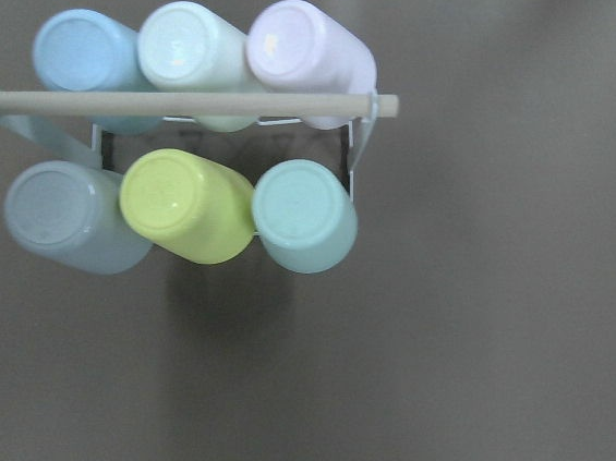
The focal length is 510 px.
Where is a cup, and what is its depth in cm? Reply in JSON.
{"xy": [63, 216], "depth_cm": 31.0}
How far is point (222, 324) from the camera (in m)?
0.47
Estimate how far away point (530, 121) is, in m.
0.50
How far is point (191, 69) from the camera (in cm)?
31.5
